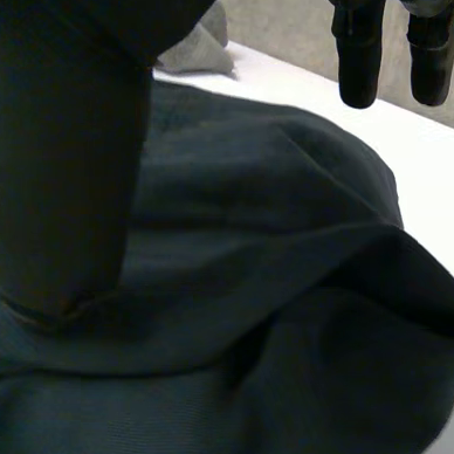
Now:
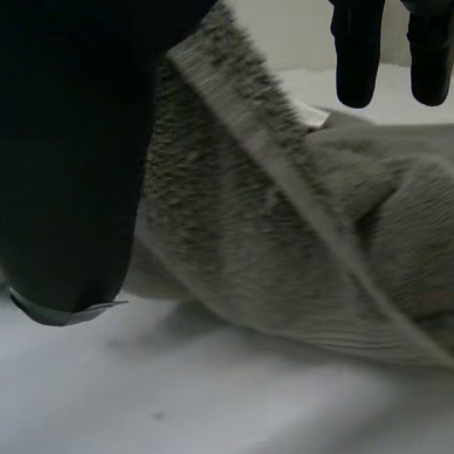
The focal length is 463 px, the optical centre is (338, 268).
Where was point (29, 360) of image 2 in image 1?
out of view
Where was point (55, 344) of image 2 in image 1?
out of view
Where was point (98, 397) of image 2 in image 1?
out of view
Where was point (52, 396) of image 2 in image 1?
out of view
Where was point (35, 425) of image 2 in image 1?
out of view
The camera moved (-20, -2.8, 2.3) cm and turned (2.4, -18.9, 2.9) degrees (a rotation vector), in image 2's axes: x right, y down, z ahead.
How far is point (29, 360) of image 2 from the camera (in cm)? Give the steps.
In image 1: out of view, so can't triangulate
Depth by eye ≈ 21.6 cm
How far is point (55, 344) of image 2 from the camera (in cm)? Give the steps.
In image 1: out of view, so can't triangulate
Depth by eye ≈ 22.4 cm
